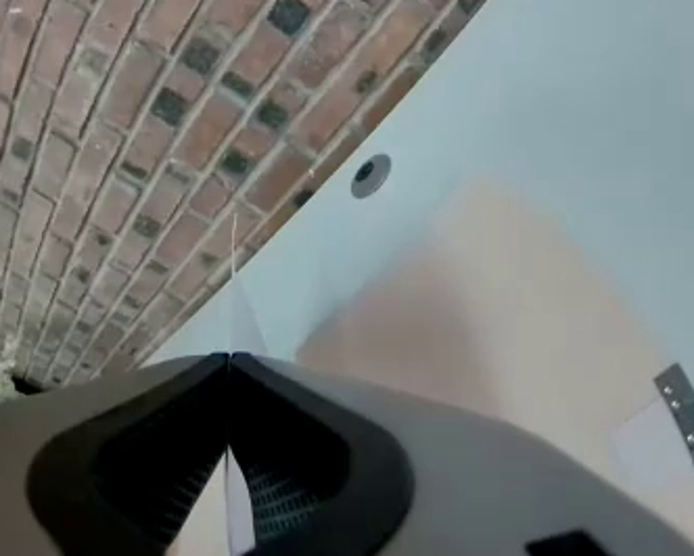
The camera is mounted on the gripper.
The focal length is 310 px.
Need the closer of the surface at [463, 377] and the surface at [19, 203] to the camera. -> the surface at [463, 377]
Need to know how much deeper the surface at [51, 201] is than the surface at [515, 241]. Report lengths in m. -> about 0.125 metres
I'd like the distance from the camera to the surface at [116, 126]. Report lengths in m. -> about 0.305 metres
